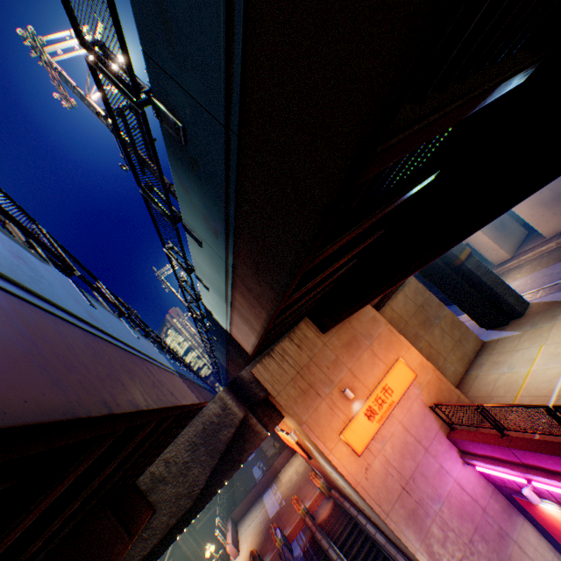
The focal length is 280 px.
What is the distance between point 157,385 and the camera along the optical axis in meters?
4.45

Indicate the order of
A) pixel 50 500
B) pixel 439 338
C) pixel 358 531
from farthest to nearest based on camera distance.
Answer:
pixel 439 338 → pixel 358 531 → pixel 50 500

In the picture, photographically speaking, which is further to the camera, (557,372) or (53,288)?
(557,372)

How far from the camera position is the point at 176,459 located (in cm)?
1052

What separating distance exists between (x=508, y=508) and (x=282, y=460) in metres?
20.7

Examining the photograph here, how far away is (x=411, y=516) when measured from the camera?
10836mm

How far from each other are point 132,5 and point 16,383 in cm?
311

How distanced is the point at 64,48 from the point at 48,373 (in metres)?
11.4

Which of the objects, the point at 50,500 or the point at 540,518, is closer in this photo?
the point at 50,500

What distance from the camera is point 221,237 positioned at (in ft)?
14.7

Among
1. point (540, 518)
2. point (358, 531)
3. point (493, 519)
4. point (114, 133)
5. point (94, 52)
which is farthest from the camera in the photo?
point (358, 531)

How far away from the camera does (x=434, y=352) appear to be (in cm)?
1689

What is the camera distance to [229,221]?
392 centimetres

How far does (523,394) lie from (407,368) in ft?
15.5

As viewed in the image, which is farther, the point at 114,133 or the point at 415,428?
the point at 415,428

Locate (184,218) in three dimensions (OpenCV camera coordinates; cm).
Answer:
(-182, -117, 532)

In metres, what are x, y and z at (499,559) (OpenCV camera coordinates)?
(8.42, 10.75, 10.80)

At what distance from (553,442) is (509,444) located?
1345 millimetres

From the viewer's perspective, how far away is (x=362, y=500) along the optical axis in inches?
454

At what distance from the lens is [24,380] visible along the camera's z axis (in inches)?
54.0

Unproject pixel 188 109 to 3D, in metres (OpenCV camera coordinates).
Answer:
(-0.93, -1.73, 2.84)

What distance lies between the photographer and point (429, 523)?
10844 mm

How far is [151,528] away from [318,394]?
7474 mm
